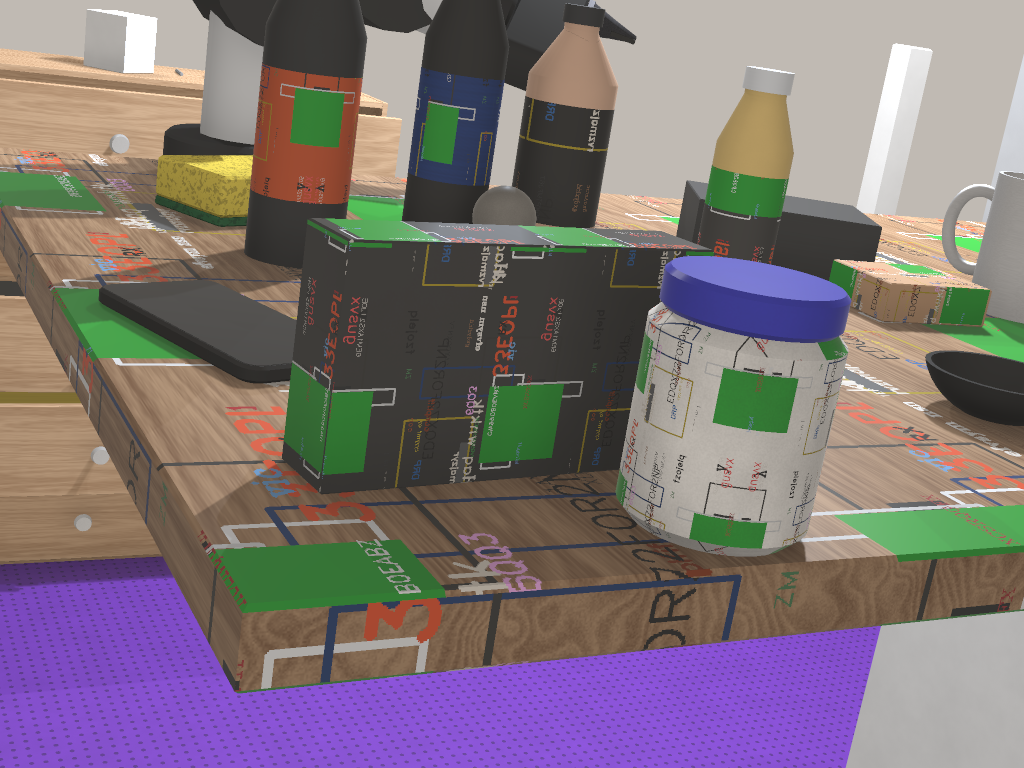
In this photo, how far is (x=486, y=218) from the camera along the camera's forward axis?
954 millimetres

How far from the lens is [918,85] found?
2.805m

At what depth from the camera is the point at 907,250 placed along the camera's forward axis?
4.153 ft

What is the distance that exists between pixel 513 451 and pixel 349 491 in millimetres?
70

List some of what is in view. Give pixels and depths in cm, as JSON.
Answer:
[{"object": "bottle", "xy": [567, 124], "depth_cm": 99.6}]

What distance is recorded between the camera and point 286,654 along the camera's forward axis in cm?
41.4

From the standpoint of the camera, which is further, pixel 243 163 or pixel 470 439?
pixel 243 163

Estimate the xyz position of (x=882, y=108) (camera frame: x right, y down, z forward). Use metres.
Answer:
(0.765, -0.569, 2.841)

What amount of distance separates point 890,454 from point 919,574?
125 mm

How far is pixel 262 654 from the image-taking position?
1.345ft

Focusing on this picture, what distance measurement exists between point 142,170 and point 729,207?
1.572 ft

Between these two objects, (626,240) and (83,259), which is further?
(83,259)

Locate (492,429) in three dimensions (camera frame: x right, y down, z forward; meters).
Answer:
(-0.007, 0.017, 0.524)

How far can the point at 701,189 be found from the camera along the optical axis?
3.559 feet

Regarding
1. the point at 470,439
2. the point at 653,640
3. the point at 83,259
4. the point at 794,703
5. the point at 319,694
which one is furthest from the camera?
the point at 794,703

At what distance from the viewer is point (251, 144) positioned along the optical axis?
3.428 feet

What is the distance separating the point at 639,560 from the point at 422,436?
9.3 cm

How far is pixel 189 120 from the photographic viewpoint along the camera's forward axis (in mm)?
2002
